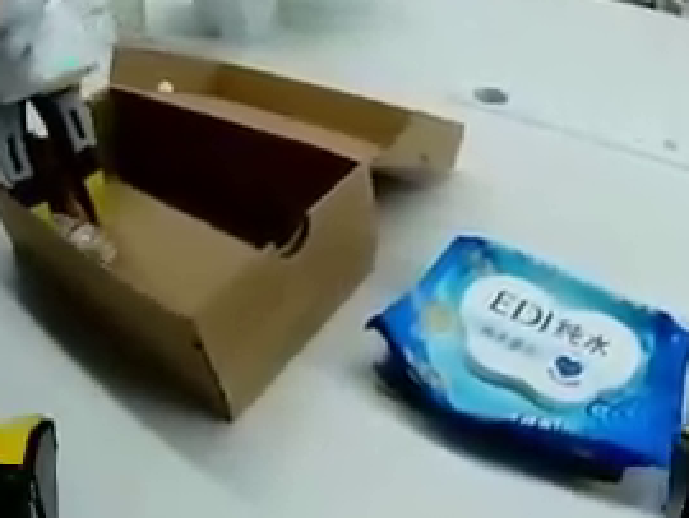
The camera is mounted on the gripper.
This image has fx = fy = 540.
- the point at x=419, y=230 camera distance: 41.6 centimeters.
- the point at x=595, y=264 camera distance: 37.3 centimeters.
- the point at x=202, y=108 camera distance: 40.9 centimeters.
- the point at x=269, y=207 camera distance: 40.0 centimeters.
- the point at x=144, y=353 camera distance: 31.9 centimeters.
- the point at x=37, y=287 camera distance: 38.7 centimeters.
